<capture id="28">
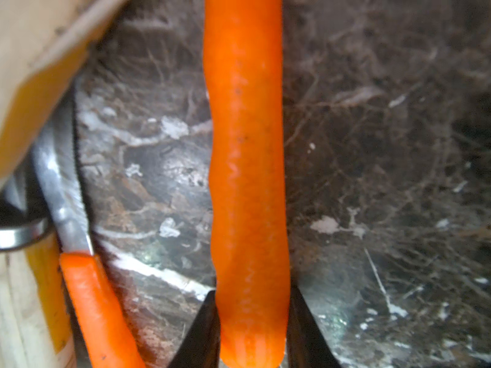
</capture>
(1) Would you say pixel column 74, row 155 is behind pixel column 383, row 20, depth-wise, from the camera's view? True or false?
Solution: True
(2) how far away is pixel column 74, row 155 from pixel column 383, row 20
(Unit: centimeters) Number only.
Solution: 10.5
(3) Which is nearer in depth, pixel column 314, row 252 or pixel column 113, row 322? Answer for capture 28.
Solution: pixel column 314, row 252
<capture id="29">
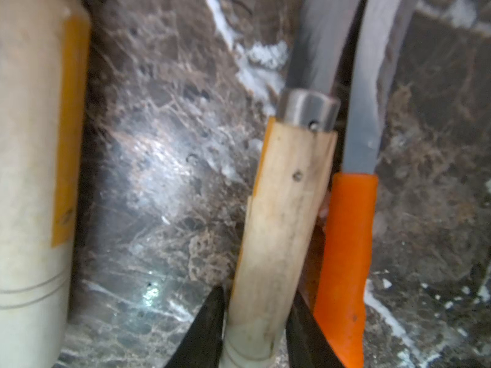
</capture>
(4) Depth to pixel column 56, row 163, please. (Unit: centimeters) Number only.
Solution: 6.0
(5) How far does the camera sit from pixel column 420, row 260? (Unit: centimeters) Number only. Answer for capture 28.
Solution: 7.9
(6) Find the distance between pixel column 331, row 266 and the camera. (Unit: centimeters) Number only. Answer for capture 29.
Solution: 7.3
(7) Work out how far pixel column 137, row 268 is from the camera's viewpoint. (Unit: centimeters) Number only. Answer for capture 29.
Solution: 9.1
